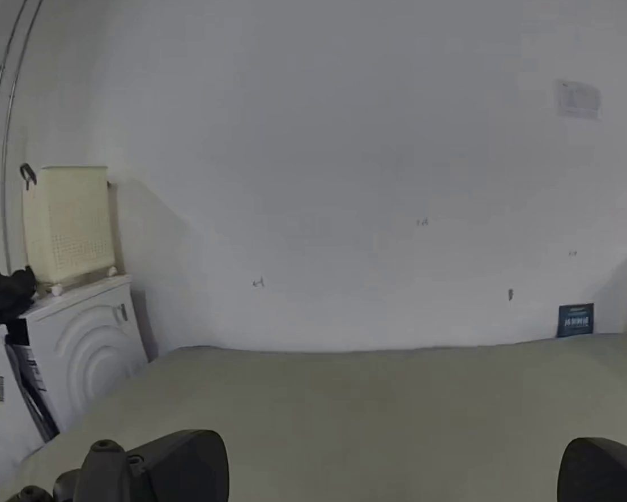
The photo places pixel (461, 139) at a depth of 103.3 cm.
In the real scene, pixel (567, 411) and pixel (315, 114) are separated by 124.8 cm, point to point.
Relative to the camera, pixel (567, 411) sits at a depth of 54.0 cm.
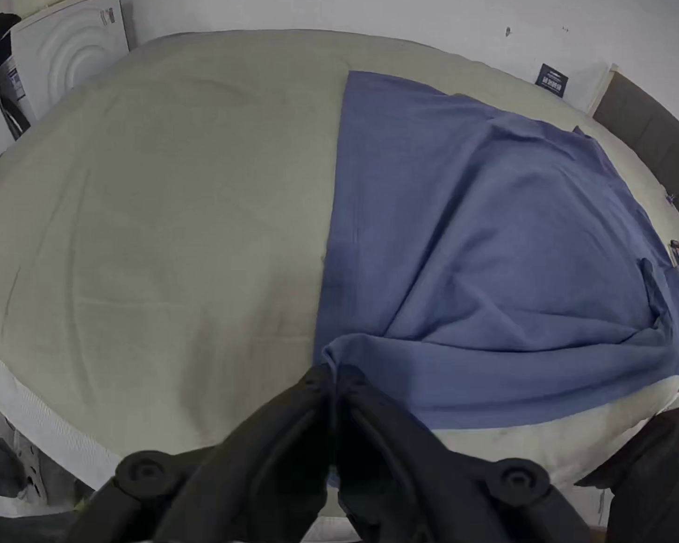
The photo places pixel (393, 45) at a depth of 60.6 cm.
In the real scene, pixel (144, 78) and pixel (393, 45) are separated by 69.7 cm, point to point.
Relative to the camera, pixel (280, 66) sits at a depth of 36.0 cm.
